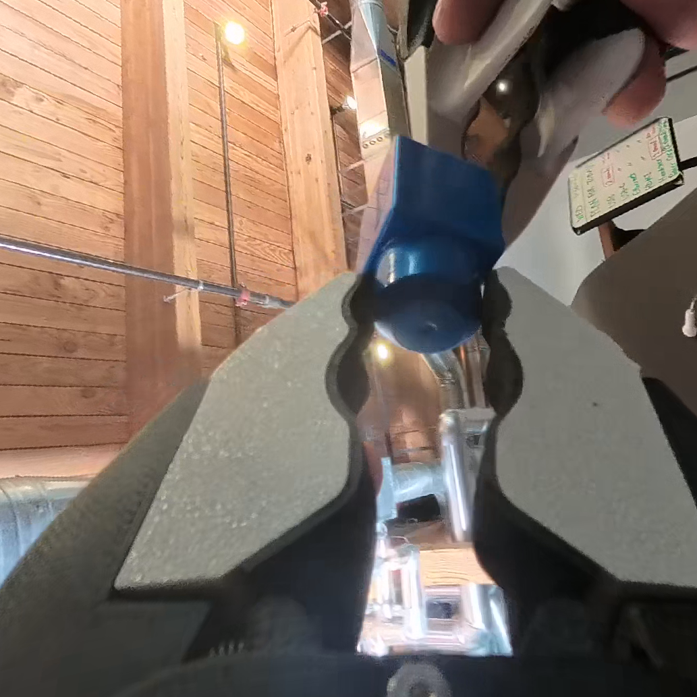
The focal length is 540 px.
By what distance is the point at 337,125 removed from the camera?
4744 millimetres

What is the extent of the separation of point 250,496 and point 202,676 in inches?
0.94

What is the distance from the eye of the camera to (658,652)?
54 mm

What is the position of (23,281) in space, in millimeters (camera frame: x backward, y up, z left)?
(-2557, 303, 1368)

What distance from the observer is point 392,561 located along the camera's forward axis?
2748 mm

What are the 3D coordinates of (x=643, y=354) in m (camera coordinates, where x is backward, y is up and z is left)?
(-0.441, -0.005, -0.257)

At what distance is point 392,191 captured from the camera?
13.1 cm

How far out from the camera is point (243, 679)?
0.05 m

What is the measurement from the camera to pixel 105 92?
3049mm

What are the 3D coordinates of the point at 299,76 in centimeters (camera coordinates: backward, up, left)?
(-410.8, 207.1, 34.7)

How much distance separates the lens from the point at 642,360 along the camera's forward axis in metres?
0.45

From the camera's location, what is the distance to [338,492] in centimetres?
7.4

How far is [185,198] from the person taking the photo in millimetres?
2825
